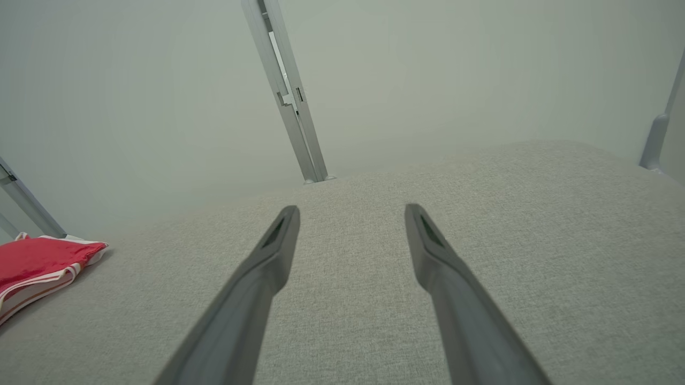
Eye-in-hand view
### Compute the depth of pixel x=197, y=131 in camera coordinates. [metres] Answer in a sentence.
Pixel x=197, y=131 has a depth from the camera of 0.749 m.

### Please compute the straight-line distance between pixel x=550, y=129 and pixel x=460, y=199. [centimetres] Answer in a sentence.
In the real scene, pixel x=550, y=129 and pixel x=460, y=199 are separated by 58.7 cm, point to point.

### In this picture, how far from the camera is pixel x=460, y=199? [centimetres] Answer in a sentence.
From the viewpoint of this photo, pixel x=460, y=199 is 33.7 cm away.

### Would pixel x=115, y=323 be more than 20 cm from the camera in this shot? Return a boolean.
True

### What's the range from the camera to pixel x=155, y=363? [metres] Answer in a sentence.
Pixel x=155, y=363 has a depth from the camera of 0.233 m.

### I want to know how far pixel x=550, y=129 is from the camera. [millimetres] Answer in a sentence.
Pixel x=550, y=129 has a depth from the camera of 708 mm.

